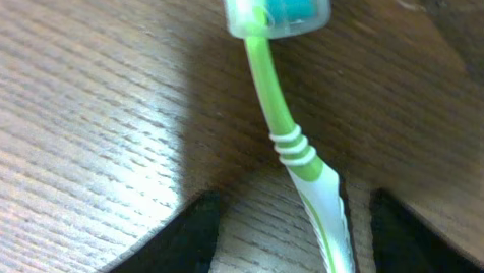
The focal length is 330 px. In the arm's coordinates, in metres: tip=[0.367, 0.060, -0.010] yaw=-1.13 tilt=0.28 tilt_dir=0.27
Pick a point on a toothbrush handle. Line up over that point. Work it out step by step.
Toothbrush handle: at (319, 190)
Going straight down, the gripper lands at: (283, 201)
Offset right in the image ~ 0.009 m
Offset up in the image ~ 0.008 m
Image right, in the arm's axes = (cos(yaw), sin(yaw)) = (cos(-1.13), sin(-1.13)) = (0.427, -0.904)
Image up, in the arm's axes = (-sin(yaw), cos(yaw)) = (0.904, 0.427)
Move = offset right * image right + offset up * image up = 0.009 * (0.427, -0.904) + 0.008 * (0.904, 0.427) = (0.011, -0.005) m
Target = tip + move = (0.367, 0.060) + (0.011, -0.005) = (0.378, 0.055) m
Length of the move = sqrt(0.011**2 + (-0.005)**2) = 0.012 m
Lined up before moving (within 0.02 m)? 0.012 < 0.02, so yes
